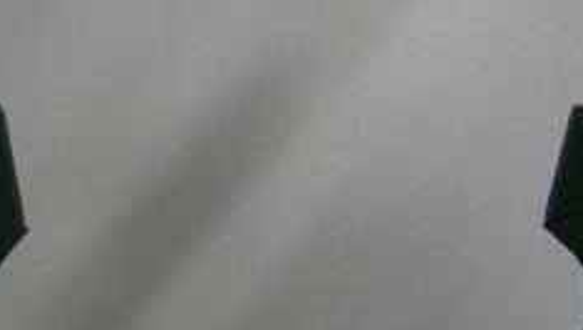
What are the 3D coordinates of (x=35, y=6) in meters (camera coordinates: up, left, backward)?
(0.045, 0.072, -0.146)

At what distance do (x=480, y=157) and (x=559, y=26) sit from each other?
0.05 meters

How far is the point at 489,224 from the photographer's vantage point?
0.19 meters

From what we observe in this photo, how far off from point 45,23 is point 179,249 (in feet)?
0.26

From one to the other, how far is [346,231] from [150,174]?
6.6 cm

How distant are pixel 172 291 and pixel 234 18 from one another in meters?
0.09

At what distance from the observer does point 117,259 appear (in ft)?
0.54

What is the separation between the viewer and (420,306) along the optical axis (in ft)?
0.62

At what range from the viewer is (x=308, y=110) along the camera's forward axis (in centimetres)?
16.8

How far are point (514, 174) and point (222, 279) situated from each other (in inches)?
4.11

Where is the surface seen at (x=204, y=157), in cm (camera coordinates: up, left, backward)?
(0.2, 2.7, -16.5)

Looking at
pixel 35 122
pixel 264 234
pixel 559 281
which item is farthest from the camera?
pixel 559 281

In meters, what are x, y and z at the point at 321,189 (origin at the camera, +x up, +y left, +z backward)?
(-0.008, -0.009, -0.174)

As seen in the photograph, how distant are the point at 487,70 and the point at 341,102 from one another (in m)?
0.05

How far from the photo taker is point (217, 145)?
165mm

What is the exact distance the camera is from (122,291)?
0.17 metres

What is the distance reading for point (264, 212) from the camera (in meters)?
0.17

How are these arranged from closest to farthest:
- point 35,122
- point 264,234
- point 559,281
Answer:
point 35,122 < point 264,234 < point 559,281

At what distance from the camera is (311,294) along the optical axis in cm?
18.1

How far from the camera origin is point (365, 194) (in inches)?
7.01

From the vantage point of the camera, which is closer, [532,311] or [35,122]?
[35,122]

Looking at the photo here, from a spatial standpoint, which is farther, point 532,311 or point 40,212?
point 532,311

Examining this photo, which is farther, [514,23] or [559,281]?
[559,281]
